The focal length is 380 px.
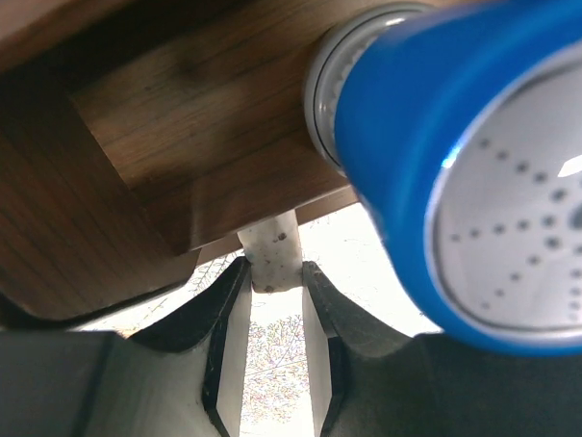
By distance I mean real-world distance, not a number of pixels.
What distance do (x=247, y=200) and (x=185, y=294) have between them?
0.125 m

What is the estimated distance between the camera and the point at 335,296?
0.337ft

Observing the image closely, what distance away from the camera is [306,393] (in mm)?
235

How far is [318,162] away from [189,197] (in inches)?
1.33

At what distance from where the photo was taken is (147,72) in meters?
0.078

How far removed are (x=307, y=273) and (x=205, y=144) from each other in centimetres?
5.8

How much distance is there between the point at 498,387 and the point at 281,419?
0.243 m

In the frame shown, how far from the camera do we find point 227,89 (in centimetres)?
8.1

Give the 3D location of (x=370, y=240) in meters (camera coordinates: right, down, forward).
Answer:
(0.041, 0.011, 0.193)

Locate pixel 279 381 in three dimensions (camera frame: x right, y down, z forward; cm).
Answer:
(-0.7, 10.0, 23.1)

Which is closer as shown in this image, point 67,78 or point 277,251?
point 67,78

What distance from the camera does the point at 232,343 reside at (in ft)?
0.288

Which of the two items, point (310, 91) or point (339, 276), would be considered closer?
point (310, 91)

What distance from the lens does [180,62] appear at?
7.7 cm

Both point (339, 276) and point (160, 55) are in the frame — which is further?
point (339, 276)

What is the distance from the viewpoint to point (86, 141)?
8.0 centimetres

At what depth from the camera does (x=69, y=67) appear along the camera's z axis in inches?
3.01

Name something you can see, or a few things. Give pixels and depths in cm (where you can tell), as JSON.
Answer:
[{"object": "small white stub", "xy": [269, 252], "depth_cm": 13.2}, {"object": "dark brown wooden desk organizer", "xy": [172, 151], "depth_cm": 8.7}, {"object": "glossy blue-and-white cylinder", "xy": [479, 151]}]
